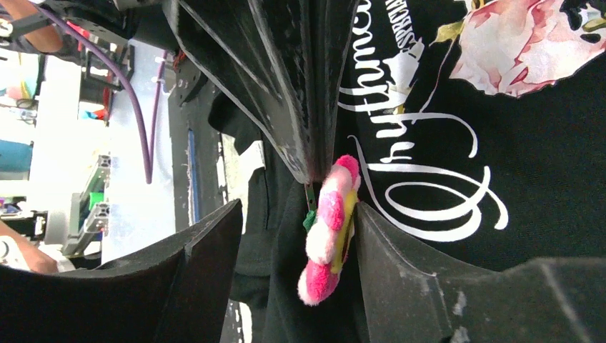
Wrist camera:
If the white script located at (466,210) were moved slightly leftward in the frame, would it get farther from the brooch located at (330,229) in the image?
no
If I put my fingers on the right side of the brooch located at (330,229), from the camera's view, are they between the brooch located at (330,229) and the white script located at (466,210)?
yes
